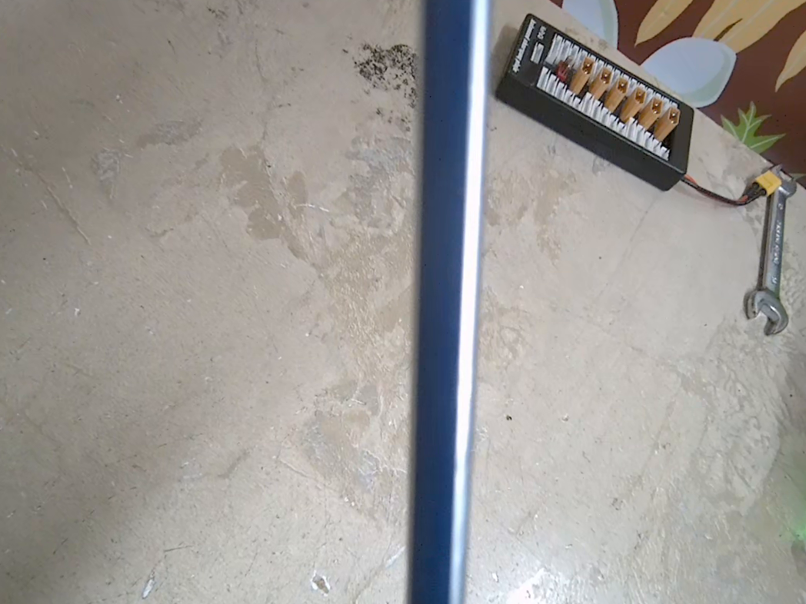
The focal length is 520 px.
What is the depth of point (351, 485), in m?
0.250
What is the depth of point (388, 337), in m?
0.281
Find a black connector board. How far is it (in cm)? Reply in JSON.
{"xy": [587, 117], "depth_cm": 35.4}
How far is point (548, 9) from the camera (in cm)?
41.0
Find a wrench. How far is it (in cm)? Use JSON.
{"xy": [761, 302], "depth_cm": 36.3}
